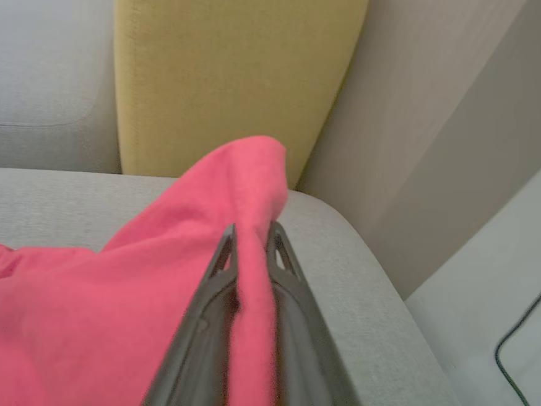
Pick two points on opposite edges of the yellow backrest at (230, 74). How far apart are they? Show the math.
True span ≈ 30.8 cm
Opposite edges: (114, 74), (345, 74)
Span in pixels = 345 - 114 = 231 px
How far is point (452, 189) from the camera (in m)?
0.395
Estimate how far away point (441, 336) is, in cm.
54.8
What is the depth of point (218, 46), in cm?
35.2
